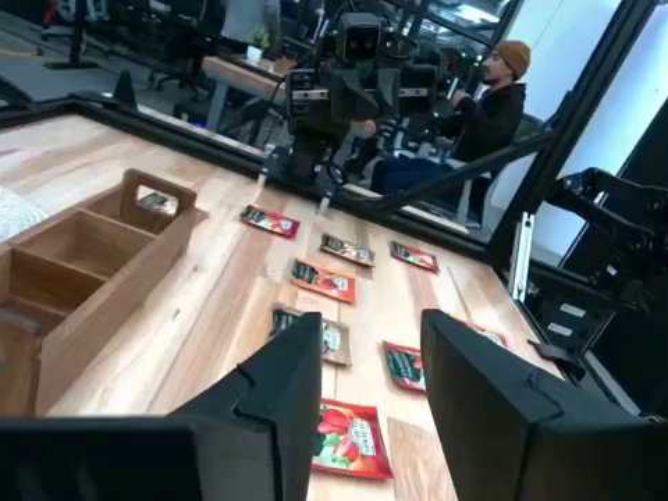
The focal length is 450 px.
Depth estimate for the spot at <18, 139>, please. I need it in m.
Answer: The depth is 0.544 m.
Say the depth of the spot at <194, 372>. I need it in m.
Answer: The camera is 0.318 m from the spot at <194, 372>.
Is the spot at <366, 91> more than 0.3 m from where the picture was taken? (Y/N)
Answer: Y
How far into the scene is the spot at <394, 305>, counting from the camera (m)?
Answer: Somewhere near 0.520 m.
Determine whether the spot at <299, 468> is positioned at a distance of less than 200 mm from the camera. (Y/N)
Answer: Y
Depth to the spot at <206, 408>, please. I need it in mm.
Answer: 62 mm or so.
